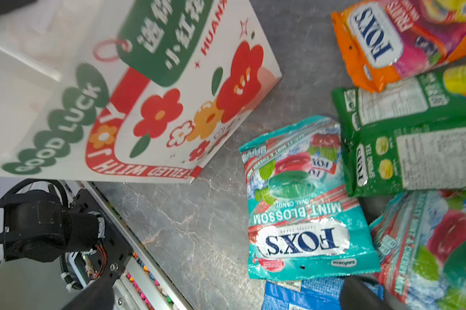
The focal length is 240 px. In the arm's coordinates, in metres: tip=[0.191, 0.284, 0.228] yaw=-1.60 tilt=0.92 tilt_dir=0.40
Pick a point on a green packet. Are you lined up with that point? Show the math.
Green packet: pixel (449, 130)
Where the gripper would land if lowered straight down: (309, 261)
Error right in the picture ~ 0.136 m
Error up in the picture ~ 0.105 m
Picture right, in the arm's axes = (cos(yaw), sin(yaw)) = (cos(-1.60), sin(-1.60)) = (-0.029, -1.000)
Picture up, in the arm's axes = (-sin(yaw), cos(yaw)) = (1.000, -0.029)
Move = error right * picture right + error up * picture up = 0.136 * (-0.029, -1.000) + 0.105 * (1.000, -0.029) = (0.101, -0.139) m
New position = tip + move = (0.191, 0.284) + (0.101, -0.139) = (0.292, 0.145) m
Distance to move = sqrt(0.101**2 + (-0.139)**2) = 0.172 m
Lined up (within 0.02 m)? 0.172 >= 0.02, so no
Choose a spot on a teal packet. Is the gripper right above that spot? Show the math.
Teal packet: pixel (309, 230)
Where the gripper would land if lowered straight down: (309, 261)
Error right in the picture ~ 0.004 m
Error up in the picture ~ 0.029 m
Picture right, in the arm's axes = (cos(yaw), sin(yaw)) = (cos(-1.60), sin(-1.60)) = (-0.029, -1.000)
Picture up, in the arm's axes = (-sin(yaw), cos(yaw)) = (1.000, -0.029)
Move = error right * picture right + error up * picture up = 0.004 * (-0.029, -1.000) + 0.029 * (1.000, -0.029) = (0.029, -0.005) m
New position = tip + move = (0.191, 0.284) + (0.029, -0.005) = (0.220, 0.279) m
Distance to move = sqrt(0.029**2 + (-0.005)**2) = 0.029 m
Lined up (within 0.02 m)? 0.029 >= 0.02, so no
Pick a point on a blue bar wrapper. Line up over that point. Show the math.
Blue bar wrapper: pixel (301, 303)
Where the gripper would land if lowered straight down: (309, 261)
Error right in the picture ~ -0.013 m
Error up in the picture ~ -0.039 m
Picture right, in the arm's axes = (cos(yaw), sin(yaw)) = (cos(-1.60), sin(-1.60)) = (-0.029, -1.000)
Picture up, in the arm's axes = (-sin(yaw), cos(yaw)) = (1.000, -0.029)
Move = error right * picture right + error up * picture up = -0.013 * (-0.029, -1.000) + (-0.039) * (1.000, -0.029) = (-0.039, 0.014) m
New position = tip + move = (0.191, 0.284) + (-0.039, 0.014) = (0.152, 0.298) m
Distance to move = sqrt((-0.039)**2 + 0.014**2) = 0.041 m
Already lined up (within 0.02 m)? 0.041 >= 0.02, so no
